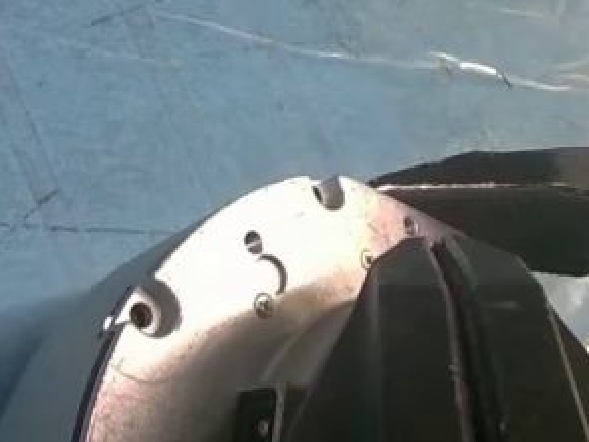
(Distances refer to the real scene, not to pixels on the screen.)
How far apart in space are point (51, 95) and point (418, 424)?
4.45 inches

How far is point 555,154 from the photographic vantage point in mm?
128

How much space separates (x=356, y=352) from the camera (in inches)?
3.02

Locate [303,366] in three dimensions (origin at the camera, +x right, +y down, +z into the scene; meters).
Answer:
(0.001, 0.019, 0.103)

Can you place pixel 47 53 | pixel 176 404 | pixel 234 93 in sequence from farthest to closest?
pixel 234 93 > pixel 47 53 > pixel 176 404

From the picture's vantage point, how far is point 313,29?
22.2 centimetres

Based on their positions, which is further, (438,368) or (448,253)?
(448,253)

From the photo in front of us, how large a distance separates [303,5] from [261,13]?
0.019 meters

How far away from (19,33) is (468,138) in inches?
5.44

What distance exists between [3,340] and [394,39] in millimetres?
161

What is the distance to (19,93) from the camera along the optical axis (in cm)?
15.0

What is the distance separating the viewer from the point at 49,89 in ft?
0.509

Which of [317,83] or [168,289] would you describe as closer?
[168,289]

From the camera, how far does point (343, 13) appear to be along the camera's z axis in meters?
0.236

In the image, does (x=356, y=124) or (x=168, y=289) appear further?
(x=356, y=124)

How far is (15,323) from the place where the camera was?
0.420 feet

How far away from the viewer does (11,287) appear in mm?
130

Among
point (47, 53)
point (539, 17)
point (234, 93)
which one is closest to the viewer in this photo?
point (47, 53)

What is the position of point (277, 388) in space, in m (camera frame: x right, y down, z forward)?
(-0.002, 0.020, 0.096)

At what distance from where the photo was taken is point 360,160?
20.5cm

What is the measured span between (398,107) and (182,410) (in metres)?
0.152

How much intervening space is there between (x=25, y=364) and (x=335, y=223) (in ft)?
0.173

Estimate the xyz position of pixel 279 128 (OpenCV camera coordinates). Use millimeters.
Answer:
(-3, -22, 192)
